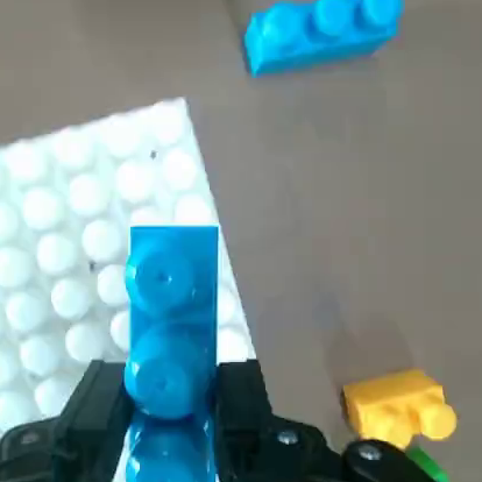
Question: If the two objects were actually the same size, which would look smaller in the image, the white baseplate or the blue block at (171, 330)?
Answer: The white baseplate

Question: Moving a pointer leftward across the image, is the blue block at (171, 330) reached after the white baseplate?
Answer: No

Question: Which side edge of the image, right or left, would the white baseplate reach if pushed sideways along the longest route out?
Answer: Right

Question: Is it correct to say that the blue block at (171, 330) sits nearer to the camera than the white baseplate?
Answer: Yes

